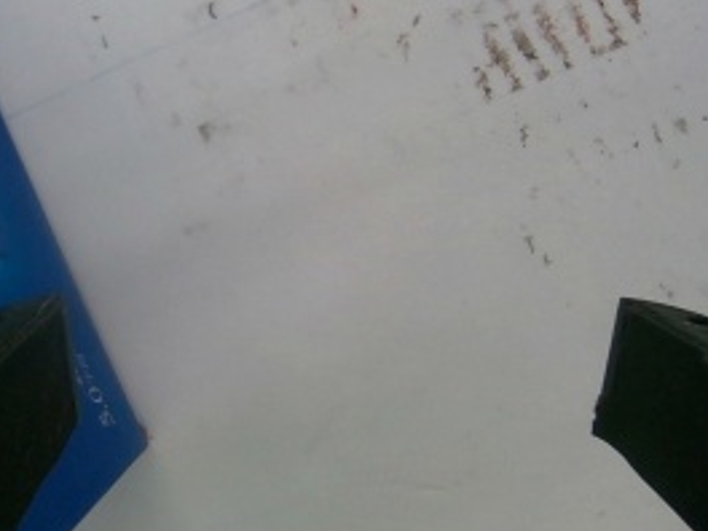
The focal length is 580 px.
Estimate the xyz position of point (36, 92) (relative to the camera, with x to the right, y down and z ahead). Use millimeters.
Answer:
(-139, -76, 239)

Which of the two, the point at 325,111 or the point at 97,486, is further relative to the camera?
the point at 325,111

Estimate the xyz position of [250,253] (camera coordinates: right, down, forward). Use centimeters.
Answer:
(-4.5, -0.5, 24.9)

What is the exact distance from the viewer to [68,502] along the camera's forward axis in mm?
172

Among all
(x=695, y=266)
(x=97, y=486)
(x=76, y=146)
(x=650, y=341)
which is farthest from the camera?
(x=695, y=266)

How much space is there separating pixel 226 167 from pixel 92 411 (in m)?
0.11

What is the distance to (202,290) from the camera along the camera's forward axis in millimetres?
248

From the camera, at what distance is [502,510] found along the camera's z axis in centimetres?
26.1

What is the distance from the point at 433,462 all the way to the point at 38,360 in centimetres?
21.1

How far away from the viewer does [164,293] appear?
247 millimetres

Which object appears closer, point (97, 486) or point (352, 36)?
point (97, 486)

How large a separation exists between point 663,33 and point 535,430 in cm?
17.3

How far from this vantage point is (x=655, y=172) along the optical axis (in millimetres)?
259

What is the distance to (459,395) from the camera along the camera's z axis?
0.845 feet

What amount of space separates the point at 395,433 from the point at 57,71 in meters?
0.22

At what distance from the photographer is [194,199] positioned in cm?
24.6

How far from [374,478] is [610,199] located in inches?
6.10

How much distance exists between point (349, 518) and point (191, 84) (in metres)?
0.20

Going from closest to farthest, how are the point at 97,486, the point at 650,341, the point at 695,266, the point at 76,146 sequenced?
1. the point at 650,341
2. the point at 97,486
3. the point at 76,146
4. the point at 695,266

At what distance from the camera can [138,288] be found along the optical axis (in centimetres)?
24.6

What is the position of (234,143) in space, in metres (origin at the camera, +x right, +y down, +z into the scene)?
(-0.052, -0.052, 0.246)

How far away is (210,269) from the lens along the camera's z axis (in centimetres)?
24.8

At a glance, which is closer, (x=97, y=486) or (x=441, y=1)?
(x=97, y=486)
